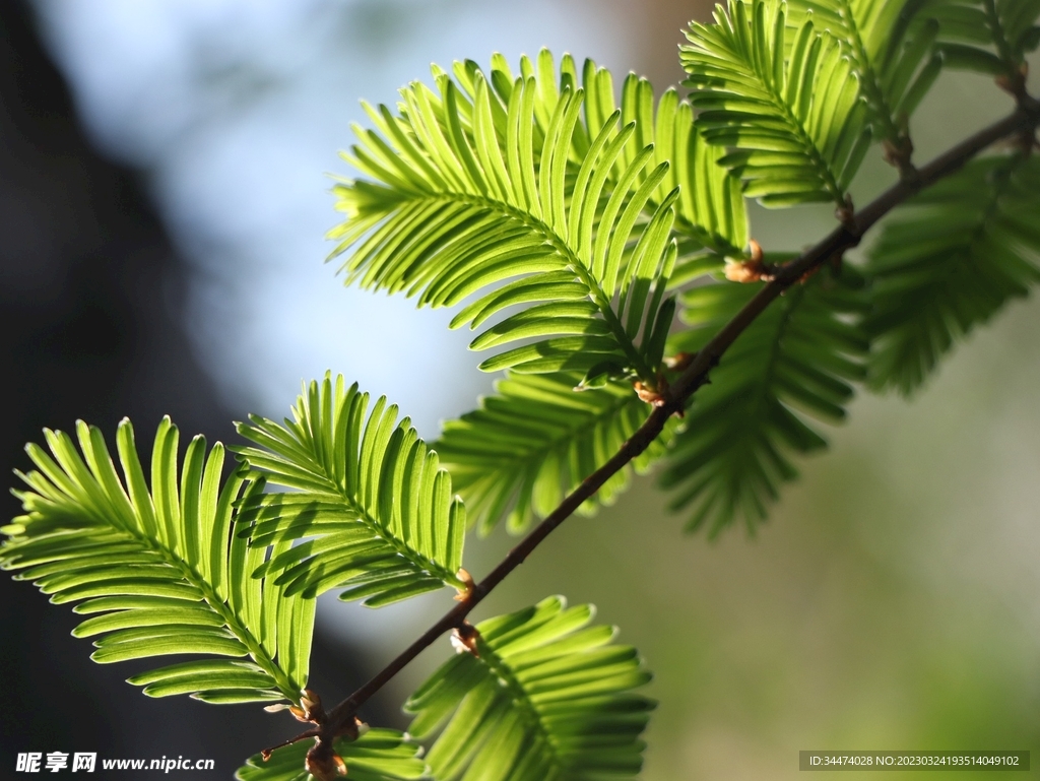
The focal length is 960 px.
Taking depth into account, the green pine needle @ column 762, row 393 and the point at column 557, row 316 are 2 inches apart.
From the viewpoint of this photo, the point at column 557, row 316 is 5 inches away.
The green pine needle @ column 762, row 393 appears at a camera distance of 7 inches.
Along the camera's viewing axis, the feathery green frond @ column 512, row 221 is 5 inches out.
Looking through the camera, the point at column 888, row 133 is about 6 inches away.
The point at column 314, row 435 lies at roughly 5 inches from the camera.
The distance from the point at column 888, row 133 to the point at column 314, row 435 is 4 inches.
